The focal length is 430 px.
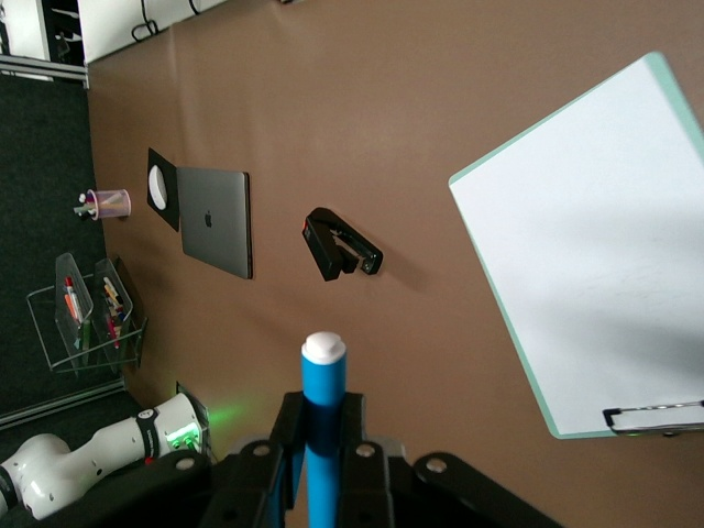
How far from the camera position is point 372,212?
0.596 metres

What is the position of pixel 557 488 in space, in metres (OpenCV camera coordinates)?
(0.222, 0.245, 0.462)

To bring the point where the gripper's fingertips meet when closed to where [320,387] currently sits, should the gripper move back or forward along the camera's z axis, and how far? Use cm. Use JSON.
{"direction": "back", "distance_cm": 1.9}

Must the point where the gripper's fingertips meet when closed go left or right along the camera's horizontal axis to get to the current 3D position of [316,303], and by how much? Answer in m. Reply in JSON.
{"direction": "left", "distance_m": 0.054}

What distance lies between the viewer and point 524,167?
0.432m

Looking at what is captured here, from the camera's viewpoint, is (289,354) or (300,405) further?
(289,354)

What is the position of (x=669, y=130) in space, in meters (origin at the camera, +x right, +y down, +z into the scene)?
(0.256, -0.111, 0.343)

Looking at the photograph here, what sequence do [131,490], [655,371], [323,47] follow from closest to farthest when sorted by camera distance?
[131,490] → [655,371] → [323,47]

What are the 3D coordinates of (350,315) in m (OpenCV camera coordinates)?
(-0.007, 0.076, 0.663)

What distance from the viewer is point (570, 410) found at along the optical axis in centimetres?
43.6

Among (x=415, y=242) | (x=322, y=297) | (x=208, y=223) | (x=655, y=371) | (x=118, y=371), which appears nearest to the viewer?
(x=655, y=371)

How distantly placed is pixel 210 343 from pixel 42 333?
2.952 feet

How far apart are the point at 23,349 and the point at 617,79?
1.861 metres

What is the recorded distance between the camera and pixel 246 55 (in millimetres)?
752

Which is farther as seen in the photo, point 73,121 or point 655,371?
point 73,121

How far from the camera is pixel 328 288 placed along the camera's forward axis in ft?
2.265

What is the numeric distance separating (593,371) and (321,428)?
36.2cm

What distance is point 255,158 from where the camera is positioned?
0.782 metres

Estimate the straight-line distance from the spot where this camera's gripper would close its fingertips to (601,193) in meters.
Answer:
0.346

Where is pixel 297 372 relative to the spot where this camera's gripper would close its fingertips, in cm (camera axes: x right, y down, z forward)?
(-9.6, 13.8, 63.1)

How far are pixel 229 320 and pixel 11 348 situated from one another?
3.477 feet

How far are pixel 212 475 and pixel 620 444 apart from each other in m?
0.434

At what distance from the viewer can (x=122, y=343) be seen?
1.461 meters

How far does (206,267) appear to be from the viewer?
3.303 feet

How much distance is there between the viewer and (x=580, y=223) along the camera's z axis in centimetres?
40.1

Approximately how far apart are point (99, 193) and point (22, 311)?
0.579 metres

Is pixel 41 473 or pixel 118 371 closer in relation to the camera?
pixel 41 473
